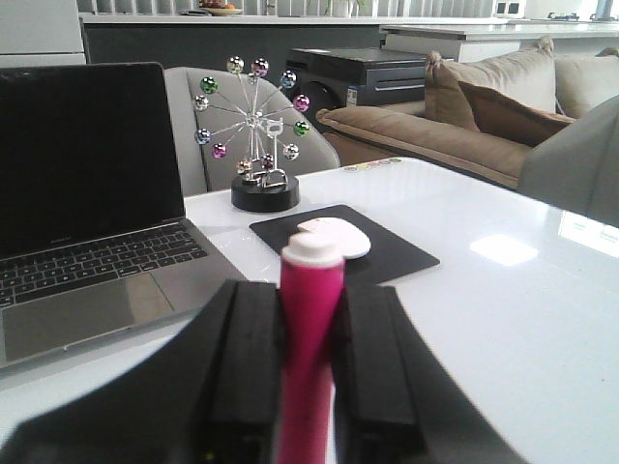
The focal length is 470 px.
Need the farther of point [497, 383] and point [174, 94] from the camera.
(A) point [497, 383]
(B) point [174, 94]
B

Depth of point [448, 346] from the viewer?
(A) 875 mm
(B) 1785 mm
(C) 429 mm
C

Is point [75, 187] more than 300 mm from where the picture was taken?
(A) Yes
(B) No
A

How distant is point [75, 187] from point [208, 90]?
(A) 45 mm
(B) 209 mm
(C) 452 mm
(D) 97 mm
B

